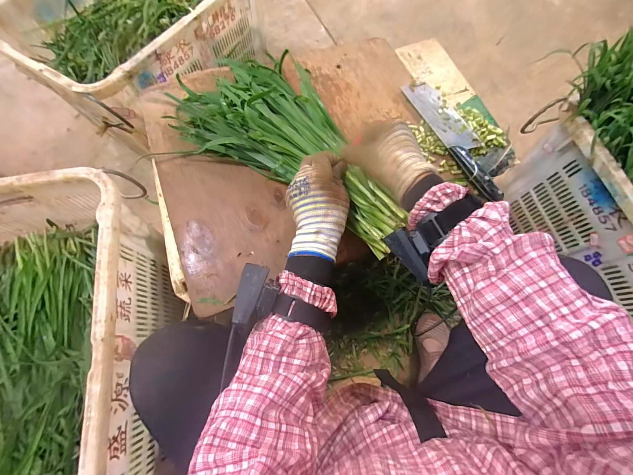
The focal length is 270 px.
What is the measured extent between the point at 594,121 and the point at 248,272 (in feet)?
2.359

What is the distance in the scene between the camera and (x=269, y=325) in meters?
0.288

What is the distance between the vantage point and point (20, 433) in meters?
0.492

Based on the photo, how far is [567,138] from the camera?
1.910ft

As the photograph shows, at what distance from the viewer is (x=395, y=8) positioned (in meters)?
1.210

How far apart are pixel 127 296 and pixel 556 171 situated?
3.161ft

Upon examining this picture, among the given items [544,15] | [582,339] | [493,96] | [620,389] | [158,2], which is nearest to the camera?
[620,389]

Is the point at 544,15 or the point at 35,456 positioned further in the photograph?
the point at 544,15

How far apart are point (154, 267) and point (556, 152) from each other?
965mm

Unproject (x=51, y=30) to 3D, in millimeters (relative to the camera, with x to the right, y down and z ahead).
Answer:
(-777, -605, 782)

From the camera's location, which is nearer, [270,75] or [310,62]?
[270,75]

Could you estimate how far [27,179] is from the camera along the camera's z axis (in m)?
0.488

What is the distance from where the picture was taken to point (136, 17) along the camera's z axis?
0.732m

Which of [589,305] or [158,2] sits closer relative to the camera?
[589,305]

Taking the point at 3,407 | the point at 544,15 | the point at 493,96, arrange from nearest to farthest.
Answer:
the point at 3,407 < the point at 493,96 < the point at 544,15

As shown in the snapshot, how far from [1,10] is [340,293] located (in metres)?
1.152

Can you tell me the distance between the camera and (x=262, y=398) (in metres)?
0.238

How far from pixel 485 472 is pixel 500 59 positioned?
1.436 meters

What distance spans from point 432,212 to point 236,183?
1.083 ft

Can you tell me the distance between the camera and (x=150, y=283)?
58.0 centimetres

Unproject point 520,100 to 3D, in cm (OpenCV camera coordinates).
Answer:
(79.1, -53.2, 103.3)

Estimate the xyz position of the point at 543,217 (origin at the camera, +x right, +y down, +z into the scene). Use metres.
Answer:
(0.589, -0.052, 0.692)

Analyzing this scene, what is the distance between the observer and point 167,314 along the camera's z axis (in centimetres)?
64.7
